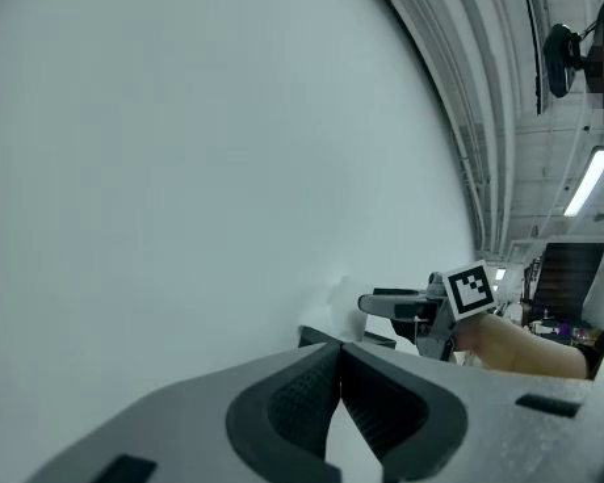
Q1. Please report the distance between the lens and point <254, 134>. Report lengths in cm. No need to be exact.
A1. 25 centimeters

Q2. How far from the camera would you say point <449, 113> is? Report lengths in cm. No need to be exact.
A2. 98 centimeters

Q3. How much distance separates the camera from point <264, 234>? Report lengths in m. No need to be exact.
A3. 0.27 meters

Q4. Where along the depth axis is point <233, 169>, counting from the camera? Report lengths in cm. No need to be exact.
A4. 24 centimeters

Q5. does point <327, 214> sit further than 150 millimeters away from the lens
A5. yes

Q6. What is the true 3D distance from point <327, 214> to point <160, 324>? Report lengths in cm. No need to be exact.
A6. 28 centimeters

